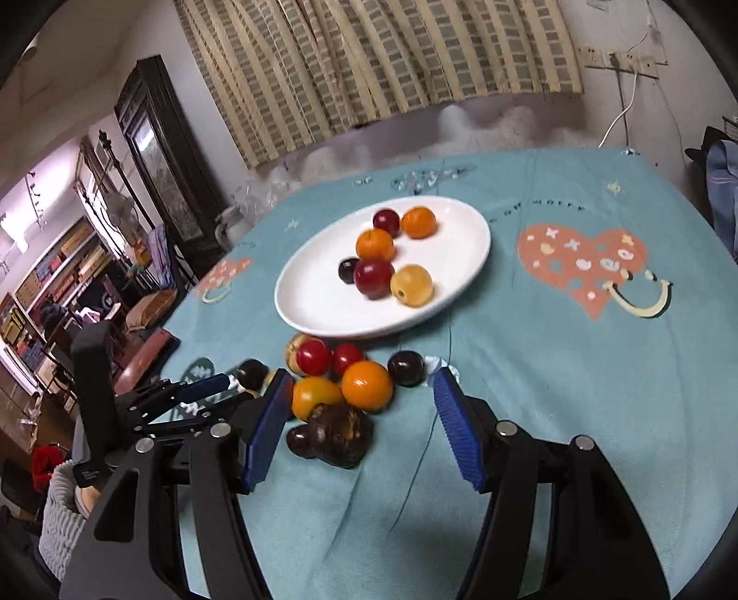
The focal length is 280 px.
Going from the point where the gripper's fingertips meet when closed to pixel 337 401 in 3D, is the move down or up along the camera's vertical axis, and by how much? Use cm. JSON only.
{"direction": "down", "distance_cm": 3.9}

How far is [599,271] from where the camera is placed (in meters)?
0.196

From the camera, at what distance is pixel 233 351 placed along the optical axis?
0.324 m

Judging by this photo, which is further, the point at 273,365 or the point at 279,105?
the point at 279,105

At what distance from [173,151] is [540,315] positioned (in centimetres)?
168.6

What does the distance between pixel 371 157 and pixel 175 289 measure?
4.968 ft

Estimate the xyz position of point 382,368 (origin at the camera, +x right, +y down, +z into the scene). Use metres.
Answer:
(0.012, 0.048, 0.201)

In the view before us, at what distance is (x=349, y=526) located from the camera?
5.57 inches

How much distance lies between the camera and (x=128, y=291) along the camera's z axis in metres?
2.772

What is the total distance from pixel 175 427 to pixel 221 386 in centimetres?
9.1

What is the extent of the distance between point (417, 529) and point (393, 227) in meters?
0.327

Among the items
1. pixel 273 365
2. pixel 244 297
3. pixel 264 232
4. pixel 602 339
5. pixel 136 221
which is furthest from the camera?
pixel 136 221

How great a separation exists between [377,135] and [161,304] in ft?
5.367

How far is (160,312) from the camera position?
149.6 centimetres

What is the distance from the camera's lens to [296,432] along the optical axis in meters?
0.190

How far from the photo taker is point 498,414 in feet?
0.532

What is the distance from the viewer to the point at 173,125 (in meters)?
1.048

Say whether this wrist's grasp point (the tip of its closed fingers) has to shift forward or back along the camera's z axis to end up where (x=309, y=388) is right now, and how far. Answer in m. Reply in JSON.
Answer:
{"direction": "forward", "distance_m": 0.075}

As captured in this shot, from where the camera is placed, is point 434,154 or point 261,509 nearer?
point 261,509

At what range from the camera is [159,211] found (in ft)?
4.850

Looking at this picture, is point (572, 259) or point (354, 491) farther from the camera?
point (572, 259)

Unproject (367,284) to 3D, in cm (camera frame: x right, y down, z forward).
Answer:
(0.2, -1.7, 27.8)

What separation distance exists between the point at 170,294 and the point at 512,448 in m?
2.035

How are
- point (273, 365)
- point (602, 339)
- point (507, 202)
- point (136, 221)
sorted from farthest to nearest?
point (136, 221)
point (507, 202)
point (273, 365)
point (602, 339)

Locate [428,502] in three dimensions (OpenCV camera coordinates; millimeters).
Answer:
(38, 123, 139)

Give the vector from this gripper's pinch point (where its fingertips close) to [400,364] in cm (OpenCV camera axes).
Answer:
(2.4, 0.9, 7.3)

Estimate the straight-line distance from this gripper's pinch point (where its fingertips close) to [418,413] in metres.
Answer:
0.082
